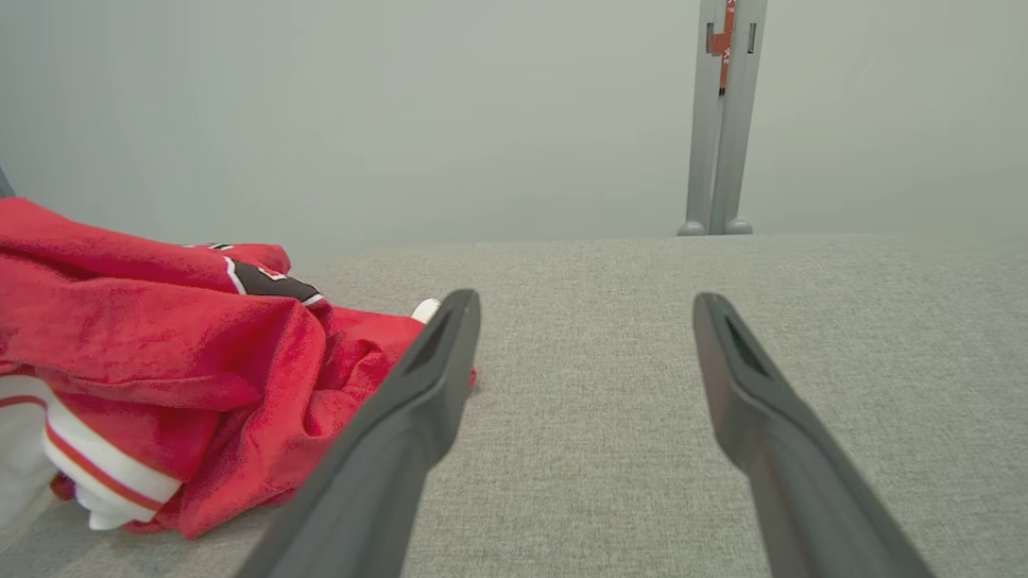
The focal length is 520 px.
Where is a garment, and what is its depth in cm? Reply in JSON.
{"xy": [119, 359], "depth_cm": 17.4}
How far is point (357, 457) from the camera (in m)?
0.068
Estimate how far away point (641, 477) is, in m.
0.221
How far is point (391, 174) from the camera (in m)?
0.705
